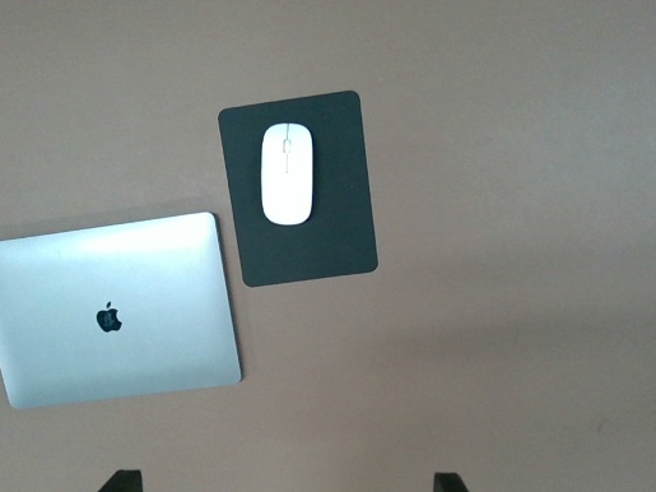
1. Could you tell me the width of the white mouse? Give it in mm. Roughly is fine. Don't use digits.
Fifty-six millimetres.
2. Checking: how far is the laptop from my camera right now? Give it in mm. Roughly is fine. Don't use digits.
Six hundred five millimetres.
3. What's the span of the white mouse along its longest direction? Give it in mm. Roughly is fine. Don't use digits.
One hundred eleven millimetres.
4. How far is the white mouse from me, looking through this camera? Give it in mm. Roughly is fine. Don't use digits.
Five hundred fifty millimetres.
